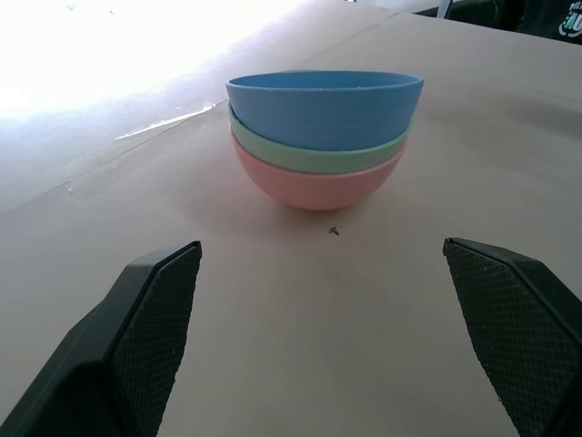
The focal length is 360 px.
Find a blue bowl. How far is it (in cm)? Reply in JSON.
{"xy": [316, 109], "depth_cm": 19.0}
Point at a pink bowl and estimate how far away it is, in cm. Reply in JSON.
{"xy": [300, 190], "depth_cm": 23.1}
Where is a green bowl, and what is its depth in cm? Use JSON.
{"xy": [285, 157], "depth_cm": 21.5}
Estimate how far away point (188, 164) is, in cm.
31.5
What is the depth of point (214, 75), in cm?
45.7
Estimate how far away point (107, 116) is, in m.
0.376
